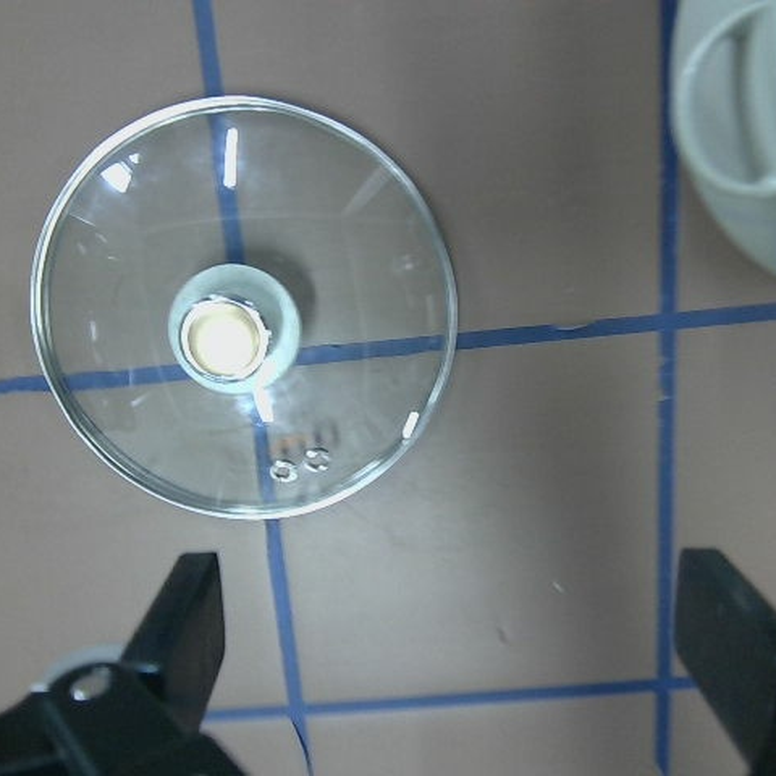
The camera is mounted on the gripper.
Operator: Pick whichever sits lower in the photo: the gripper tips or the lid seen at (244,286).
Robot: In the photo, the gripper tips appear lower than the lid seen at (244,286).
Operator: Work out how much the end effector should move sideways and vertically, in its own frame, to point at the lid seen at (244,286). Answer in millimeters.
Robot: The gripper should go 93 mm left and 41 mm up.
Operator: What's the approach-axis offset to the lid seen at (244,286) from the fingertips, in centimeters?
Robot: 24.0 cm forward.
